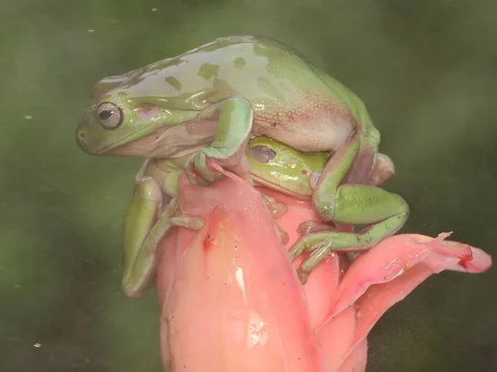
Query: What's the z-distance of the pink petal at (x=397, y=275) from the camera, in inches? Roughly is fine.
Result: roughly 10 in
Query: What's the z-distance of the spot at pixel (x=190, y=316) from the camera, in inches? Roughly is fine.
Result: roughly 9 in
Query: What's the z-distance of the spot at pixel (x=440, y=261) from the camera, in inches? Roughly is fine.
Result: roughly 10 in
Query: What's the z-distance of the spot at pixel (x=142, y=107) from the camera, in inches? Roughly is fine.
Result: roughly 10 in
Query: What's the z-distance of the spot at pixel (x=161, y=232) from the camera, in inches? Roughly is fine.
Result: roughly 10 in
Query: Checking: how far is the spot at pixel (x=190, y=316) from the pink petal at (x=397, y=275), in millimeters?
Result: roughly 50 mm
